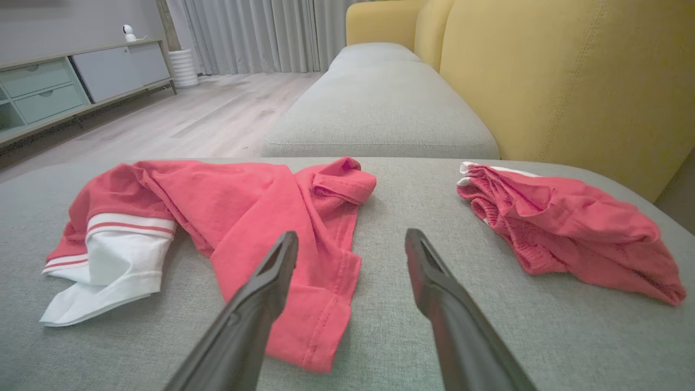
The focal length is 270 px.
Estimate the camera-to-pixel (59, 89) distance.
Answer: It's about 1603 mm away.
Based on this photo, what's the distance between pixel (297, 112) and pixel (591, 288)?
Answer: Straight line: 682 mm.
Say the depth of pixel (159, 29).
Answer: About 2661 mm.
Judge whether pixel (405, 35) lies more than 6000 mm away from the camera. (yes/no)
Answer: No
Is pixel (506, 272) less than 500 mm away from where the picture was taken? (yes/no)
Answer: Yes
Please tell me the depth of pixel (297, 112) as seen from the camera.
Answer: Close to 703 mm.
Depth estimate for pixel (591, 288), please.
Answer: Looks like 207 mm.
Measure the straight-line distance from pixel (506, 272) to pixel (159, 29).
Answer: Around 3780 mm, point to point.
